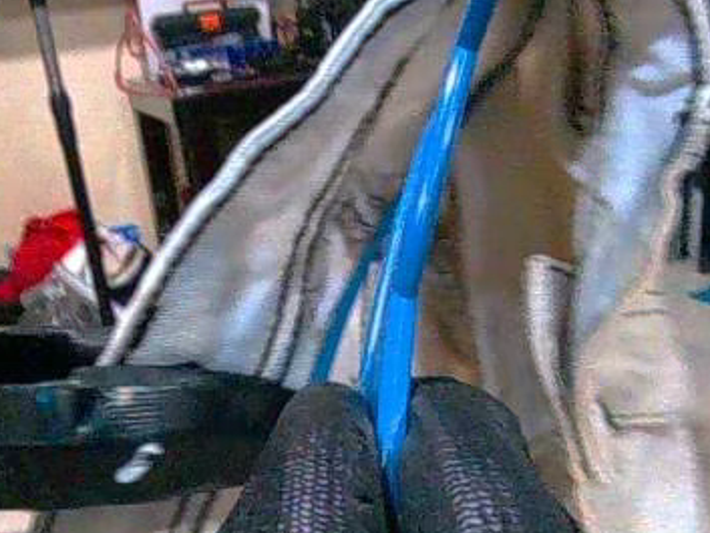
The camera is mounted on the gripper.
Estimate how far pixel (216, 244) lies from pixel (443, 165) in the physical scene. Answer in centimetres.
4.8 centimetres.
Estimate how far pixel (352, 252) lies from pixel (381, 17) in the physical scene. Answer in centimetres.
4.2 centimetres.
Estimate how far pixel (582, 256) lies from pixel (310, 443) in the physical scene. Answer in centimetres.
8.9 centimetres.
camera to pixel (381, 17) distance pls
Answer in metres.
0.127 metres.
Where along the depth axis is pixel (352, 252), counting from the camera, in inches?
5.9 inches.
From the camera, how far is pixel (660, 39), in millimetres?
136 millimetres.
